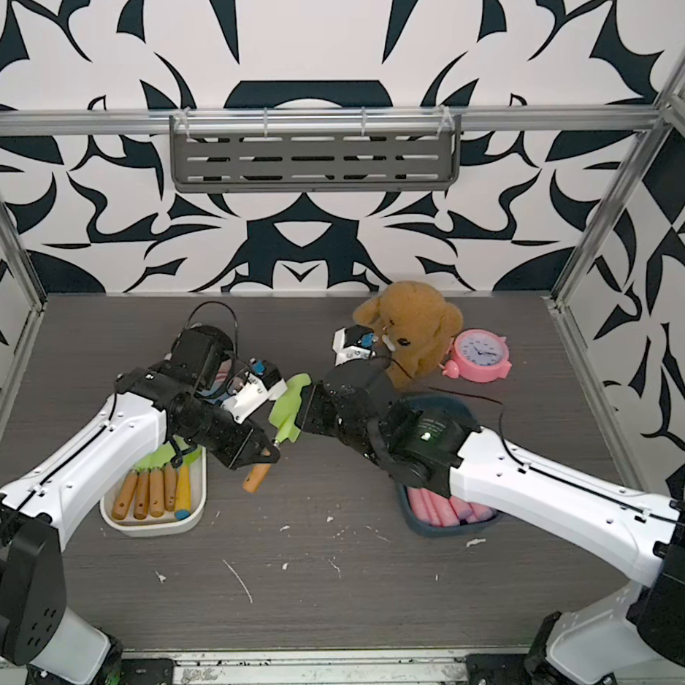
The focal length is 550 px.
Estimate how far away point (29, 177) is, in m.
1.042
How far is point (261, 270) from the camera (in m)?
1.224
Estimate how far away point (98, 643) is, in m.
0.643
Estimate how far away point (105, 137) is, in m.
0.992
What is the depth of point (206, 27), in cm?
84.4
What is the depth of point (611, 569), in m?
0.476
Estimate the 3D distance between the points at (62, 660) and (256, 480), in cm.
32.9
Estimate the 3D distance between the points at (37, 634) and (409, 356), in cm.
77.8
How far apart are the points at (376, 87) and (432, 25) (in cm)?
12.0
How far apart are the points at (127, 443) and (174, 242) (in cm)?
69.7
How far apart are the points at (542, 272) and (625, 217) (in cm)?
19.9
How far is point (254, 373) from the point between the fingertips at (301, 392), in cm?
8.1
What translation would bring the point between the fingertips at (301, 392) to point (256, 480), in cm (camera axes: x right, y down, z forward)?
-6.5, 13.0, 1.7
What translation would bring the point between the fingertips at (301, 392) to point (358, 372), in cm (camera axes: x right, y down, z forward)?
5.2, -3.7, -21.0
